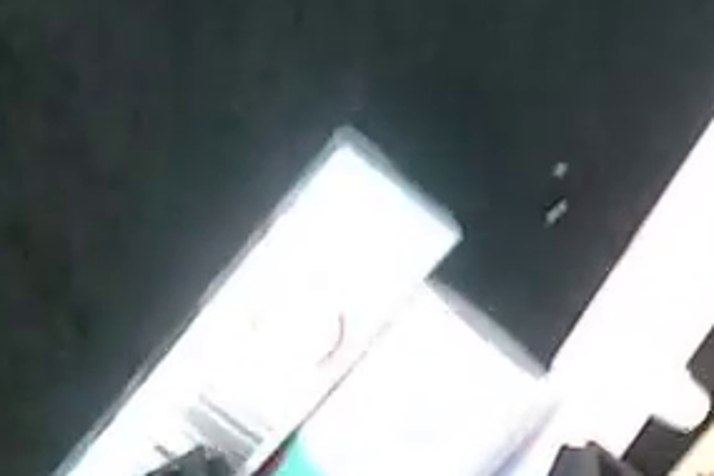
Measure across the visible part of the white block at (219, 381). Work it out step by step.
Actual size ≈ 1.7 cm
Endpoints: (172, 341), (288, 438)
Size in pixels = √((288 - 172)² + (438 - 341)²) = 151 px
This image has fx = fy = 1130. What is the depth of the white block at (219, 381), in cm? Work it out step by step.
Distance = focal length · actual size / size in pixels = 1130 · 1.7 / 151 = 12.7 cm
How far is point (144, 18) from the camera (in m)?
0.124
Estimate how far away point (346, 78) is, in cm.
12.4
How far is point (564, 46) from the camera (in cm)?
12.2
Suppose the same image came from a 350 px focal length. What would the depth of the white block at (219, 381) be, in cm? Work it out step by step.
Distance = focal length · actual size / size in pixels = 350 · 1.7 / 151 = 3.9 cm
